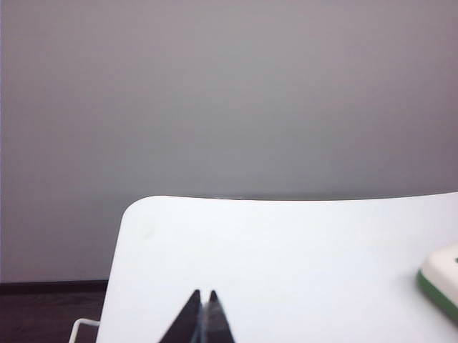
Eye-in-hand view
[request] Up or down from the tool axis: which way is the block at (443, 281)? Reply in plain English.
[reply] For pointing at the block at (443, 281), the required vertical shift in the gripper's own frame is down.
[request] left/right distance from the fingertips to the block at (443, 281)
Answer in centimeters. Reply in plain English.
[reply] The sideways correction needed to align the end effector with the block at (443, 281) is 23.4 centimeters to the right.
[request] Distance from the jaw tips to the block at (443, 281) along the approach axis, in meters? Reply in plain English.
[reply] Along the gripper's pointing direction, the block at (443, 281) lies ahead of the fingertips by 0.191 meters.
